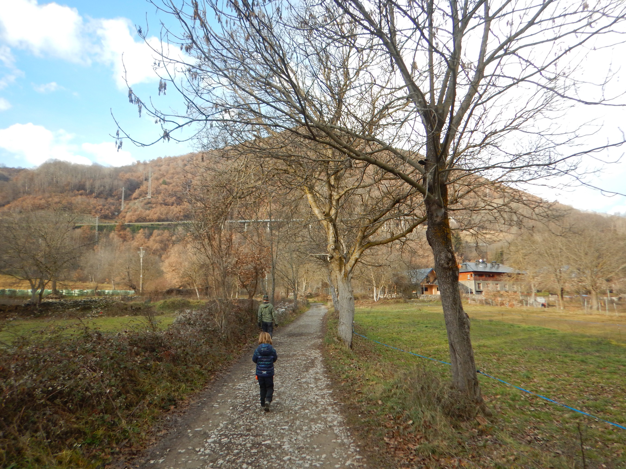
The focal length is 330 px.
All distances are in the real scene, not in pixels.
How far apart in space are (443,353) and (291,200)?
924 cm

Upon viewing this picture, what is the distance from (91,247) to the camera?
46344 mm

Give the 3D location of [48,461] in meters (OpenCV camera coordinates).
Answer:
(-3.07, 2.64, 3.84)

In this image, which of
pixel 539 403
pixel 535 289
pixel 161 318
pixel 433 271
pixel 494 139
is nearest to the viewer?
pixel 494 139

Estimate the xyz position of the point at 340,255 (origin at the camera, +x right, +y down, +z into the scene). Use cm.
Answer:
(106, 81, 1275)

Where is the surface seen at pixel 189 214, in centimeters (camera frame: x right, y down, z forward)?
(-470, -77, 1261)

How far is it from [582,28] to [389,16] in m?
2.69

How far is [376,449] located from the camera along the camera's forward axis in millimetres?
4637

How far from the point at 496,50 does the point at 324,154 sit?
3.73 m

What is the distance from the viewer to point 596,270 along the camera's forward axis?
34562mm

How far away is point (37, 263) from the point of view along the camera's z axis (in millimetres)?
27219

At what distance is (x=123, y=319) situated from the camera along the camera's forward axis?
25109 mm

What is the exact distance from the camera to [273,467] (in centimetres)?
417

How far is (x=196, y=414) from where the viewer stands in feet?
19.7

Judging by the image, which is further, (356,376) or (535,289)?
(535,289)

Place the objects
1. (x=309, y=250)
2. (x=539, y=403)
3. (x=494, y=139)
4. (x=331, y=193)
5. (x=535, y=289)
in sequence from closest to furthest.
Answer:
(x=494, y=139) < (x=539, y=403) < (x=331, y=193) < (x=309, y=250) < (x=535, y=289)

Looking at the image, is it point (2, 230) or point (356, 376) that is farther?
point (2, 230)

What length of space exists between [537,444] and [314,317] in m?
23.6

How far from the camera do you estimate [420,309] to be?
41562 millimetres

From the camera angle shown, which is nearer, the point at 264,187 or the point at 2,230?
the point at 264,187

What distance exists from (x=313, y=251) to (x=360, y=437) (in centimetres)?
1530

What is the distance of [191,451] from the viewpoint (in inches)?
180

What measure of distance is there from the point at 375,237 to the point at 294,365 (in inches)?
331
